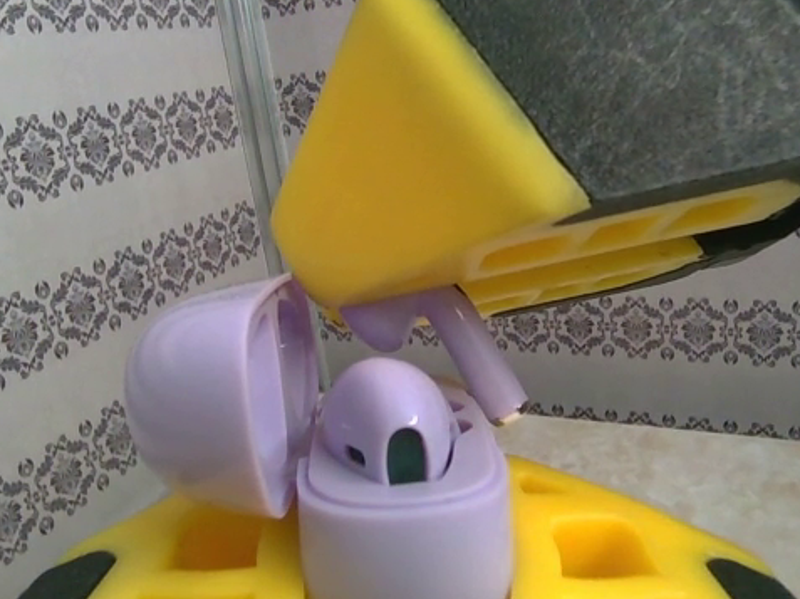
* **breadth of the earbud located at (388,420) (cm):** 1.3
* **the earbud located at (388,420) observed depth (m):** 0.059
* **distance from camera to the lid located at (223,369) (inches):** 2.3
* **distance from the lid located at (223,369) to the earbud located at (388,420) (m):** 0.015
